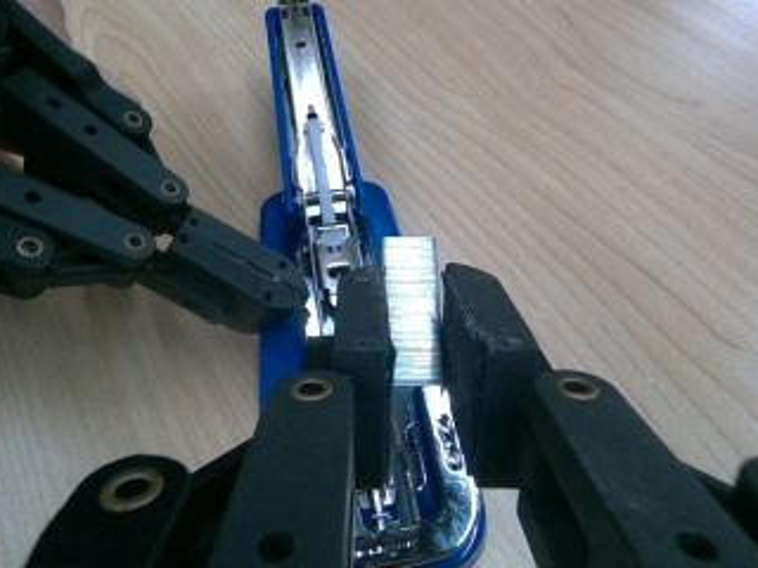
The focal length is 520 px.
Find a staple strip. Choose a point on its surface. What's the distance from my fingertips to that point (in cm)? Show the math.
Where the fingertips would meet: pixel (413, 313), depth ≈ 11.2 cm
Staple strip: pixel (410, 306), depth ≈ 9.6 cm
Forward = object depth − fingertip depth = 9.6 − 11.2 = -1.6 cm
Right of the fingertips ≈ -0.2 cm
Down from the fingertips ≈ -0.2 cm
Distance = √(forward² + right² + down²) = √((-1.6)² + (-0.2)² + (-0.2)²) = 1.6 cm
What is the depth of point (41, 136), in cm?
12.8
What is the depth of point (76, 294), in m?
0.18
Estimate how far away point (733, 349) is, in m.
0.17
